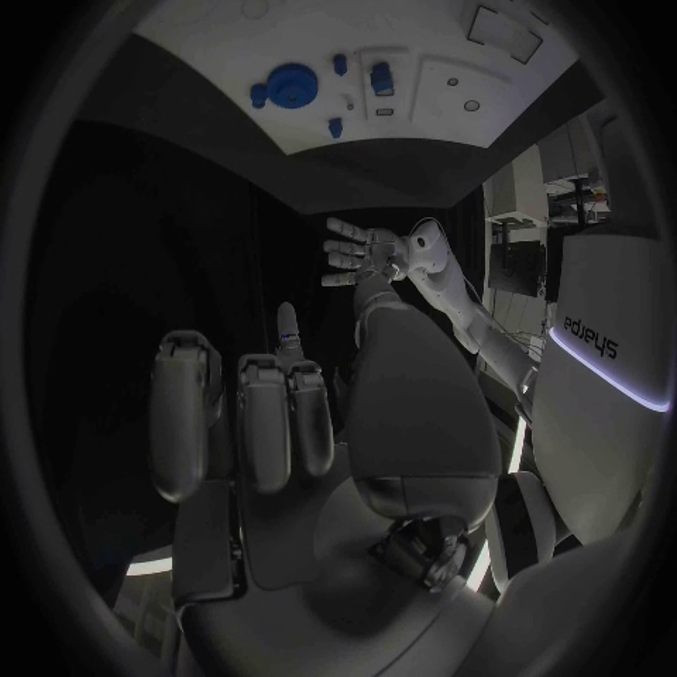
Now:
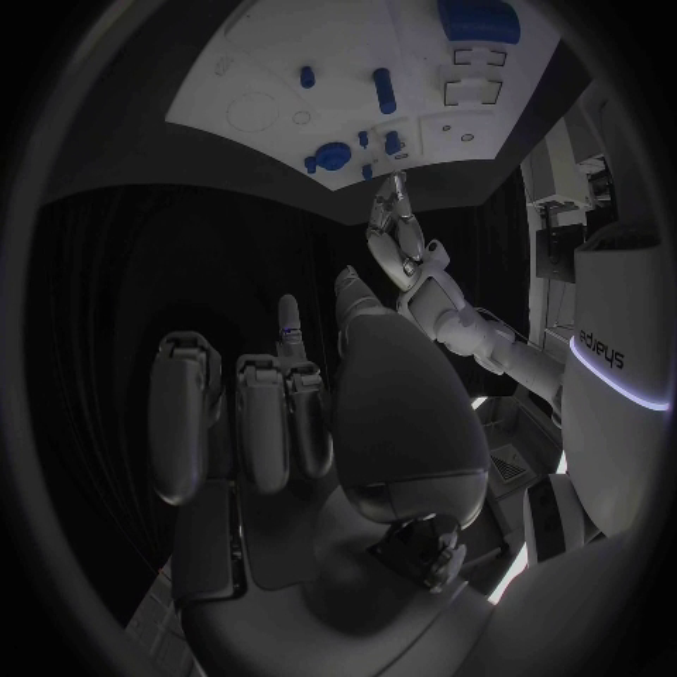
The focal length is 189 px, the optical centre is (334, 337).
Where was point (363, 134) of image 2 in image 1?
[340, 59]
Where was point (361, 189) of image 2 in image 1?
[324, 158]
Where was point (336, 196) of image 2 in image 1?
[290, 163]
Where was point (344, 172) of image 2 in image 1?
[305, 121]
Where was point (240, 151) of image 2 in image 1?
[161, 62]
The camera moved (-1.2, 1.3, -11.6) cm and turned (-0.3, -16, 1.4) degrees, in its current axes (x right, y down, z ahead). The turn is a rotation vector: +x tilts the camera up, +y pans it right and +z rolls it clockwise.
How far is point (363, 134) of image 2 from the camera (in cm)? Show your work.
Same point in image 1: (340, 59)
Lens distortion: too large to triangulate
Depth ~ 22.1 cm
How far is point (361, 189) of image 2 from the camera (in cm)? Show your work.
Same point in image 1: (324, 158)
Lens distortion: too large to triangulate
Depth ~ 44.5 cm
